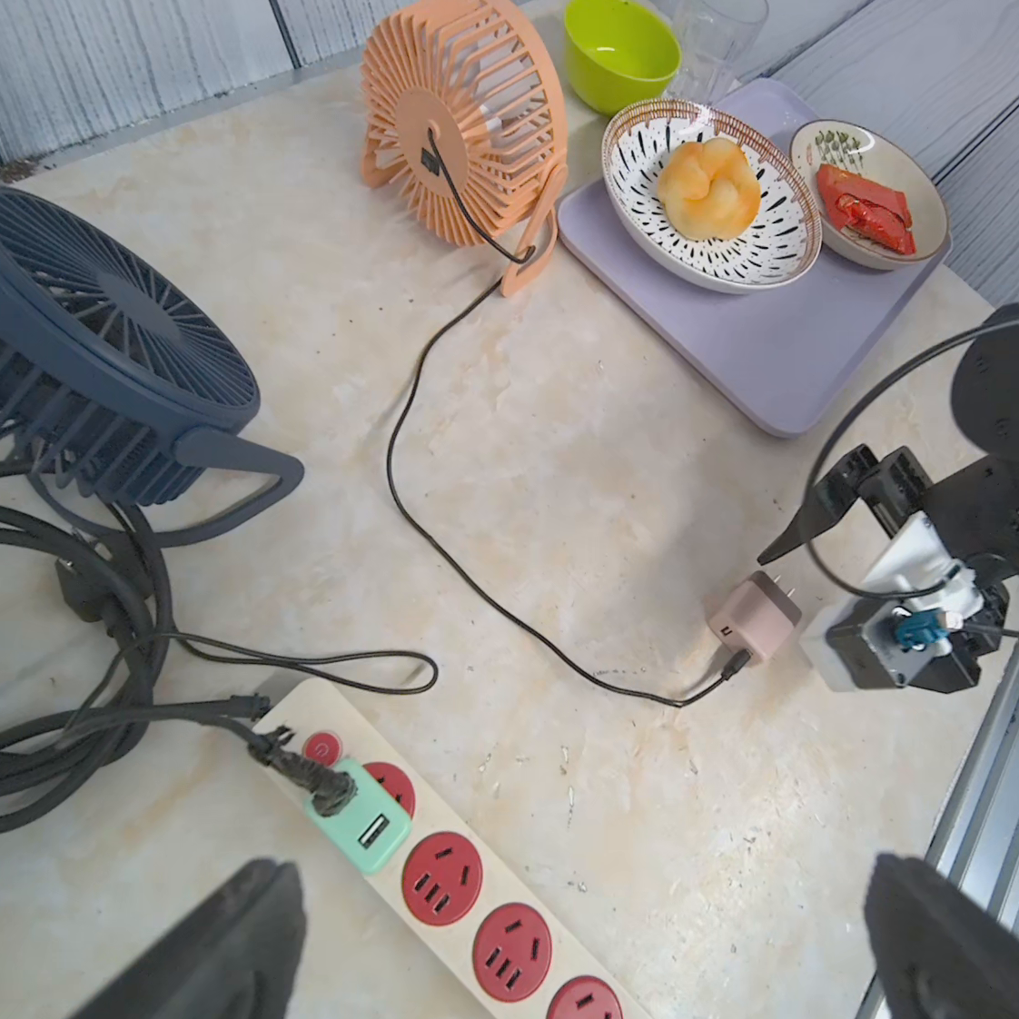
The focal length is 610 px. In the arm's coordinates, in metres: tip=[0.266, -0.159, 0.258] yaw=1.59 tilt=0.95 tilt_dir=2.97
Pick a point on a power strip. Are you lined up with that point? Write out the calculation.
Power strip: pixel (478, 915)
Going straight down, the gripper lands at: (449, 857)
Gap right in the picture ≈ 0.015 m
Gap up in the picture ≈ -0.022 m
Picture right, in the arm's axes = (cos(yaw), sin(yaw)) = (cos(1.59), sin(1.59)) = (-0.019, 1.000)
Picture up, in the arm's axes = (-sin(yaw), cos(yaw)) = (-1.000, -0.019)
Move = gap right * picture right + gap up * picture up = 0.015 * (-0.019, 1.000) + (-0.022) * (-1.000, -0.019) = (0.022, 0.015) m
Target = tip + move = (0.266, -0.159) + (0.022, 0.015) = (0.288, -0.144) m
Distance to move = sqrt(0.022^2 + 0.015^2) = 0.027 m
Lined up (within 0.02 m)? 0.027 >= 0.02, so no
